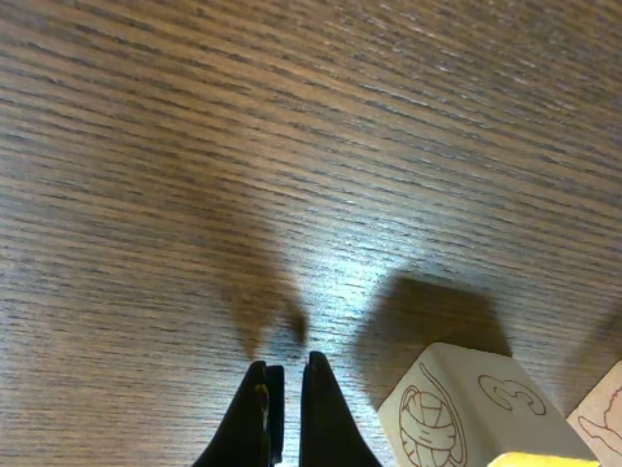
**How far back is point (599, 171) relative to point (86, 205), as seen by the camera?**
2.2 cm

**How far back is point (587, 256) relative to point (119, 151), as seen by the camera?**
3.7 cm

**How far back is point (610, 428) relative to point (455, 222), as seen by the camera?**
3.9 cm

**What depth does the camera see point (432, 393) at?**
10.3 cm

